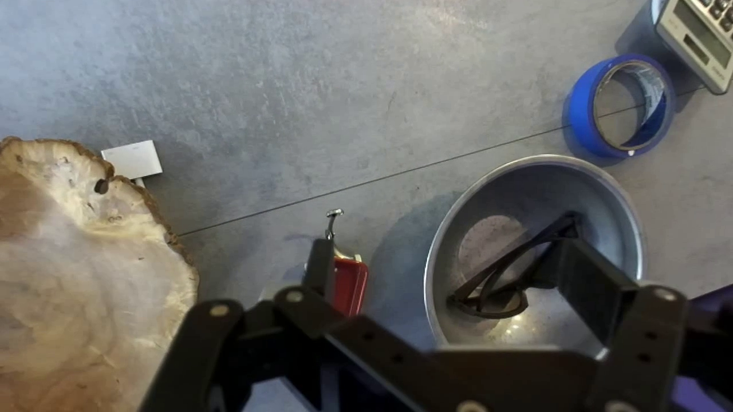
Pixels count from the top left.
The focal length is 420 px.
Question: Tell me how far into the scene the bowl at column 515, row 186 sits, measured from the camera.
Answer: 365 millimeters

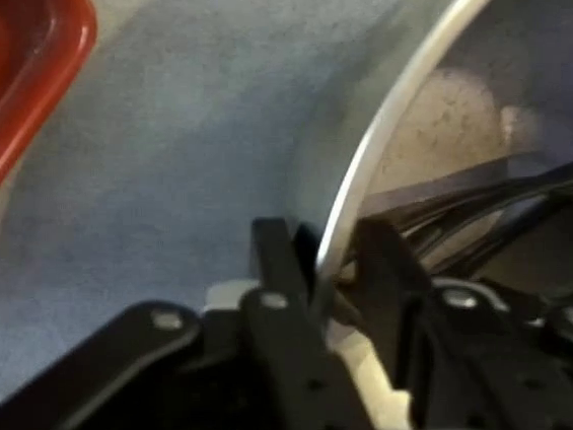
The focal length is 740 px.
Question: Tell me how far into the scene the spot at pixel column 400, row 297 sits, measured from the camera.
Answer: 143 millimeters

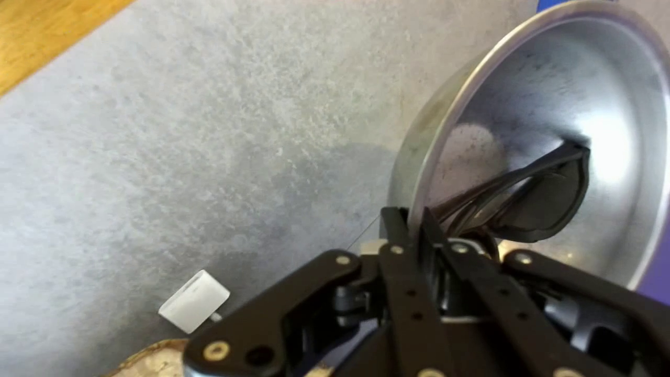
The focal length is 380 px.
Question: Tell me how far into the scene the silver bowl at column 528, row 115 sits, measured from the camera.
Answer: 227 millimeters

